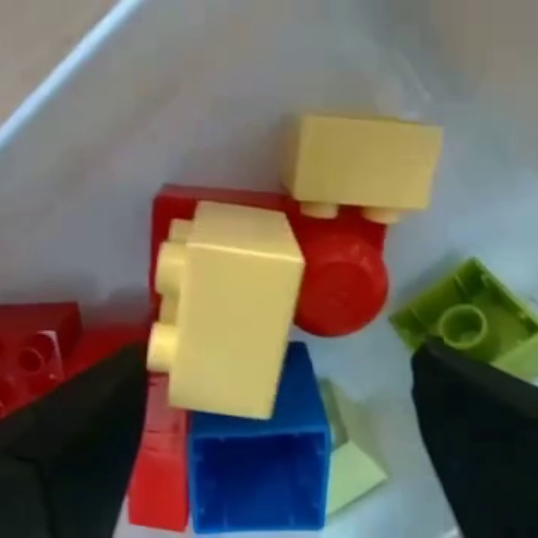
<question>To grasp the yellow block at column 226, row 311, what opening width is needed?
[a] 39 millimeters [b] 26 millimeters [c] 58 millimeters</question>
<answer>[b]</answer>
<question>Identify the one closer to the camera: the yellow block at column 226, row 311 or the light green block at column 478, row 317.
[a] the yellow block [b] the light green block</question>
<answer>[a]</answer>
